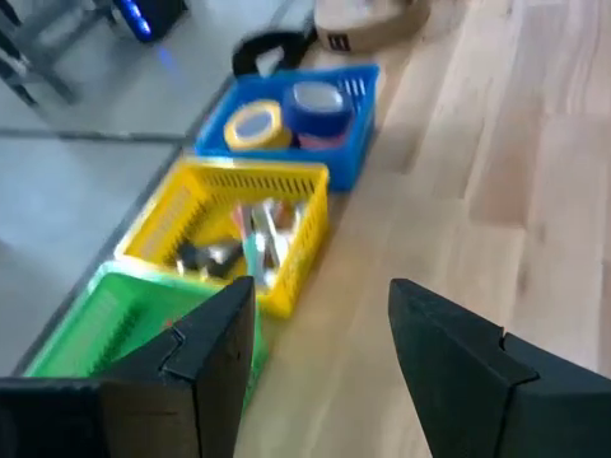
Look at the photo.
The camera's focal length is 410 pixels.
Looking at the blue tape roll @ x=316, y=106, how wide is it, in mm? ~60 millimeters
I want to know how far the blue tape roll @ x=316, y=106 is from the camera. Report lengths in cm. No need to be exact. ~35 centimeters
